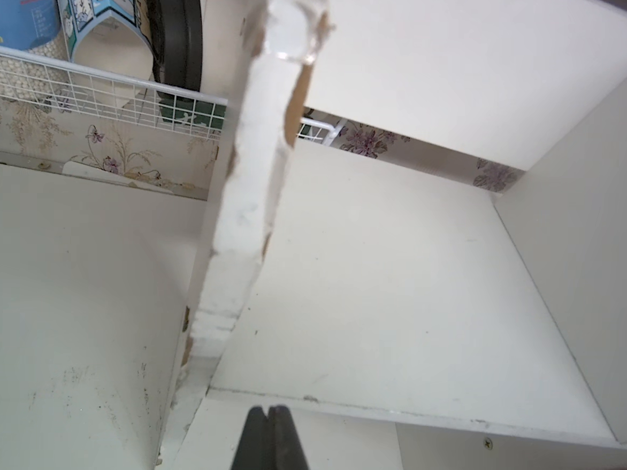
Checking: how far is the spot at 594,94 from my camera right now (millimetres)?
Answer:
Around 204 millimetres.
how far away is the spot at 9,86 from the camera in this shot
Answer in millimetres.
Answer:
Around 208 millimetres.
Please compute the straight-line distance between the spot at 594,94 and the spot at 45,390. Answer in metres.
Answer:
Around 0.445 metres.
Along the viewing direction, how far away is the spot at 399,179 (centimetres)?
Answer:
Around 24.0 centimetres.
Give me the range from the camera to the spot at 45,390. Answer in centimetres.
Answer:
Around 30.1 centimetres.
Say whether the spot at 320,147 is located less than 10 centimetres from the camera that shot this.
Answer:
No.
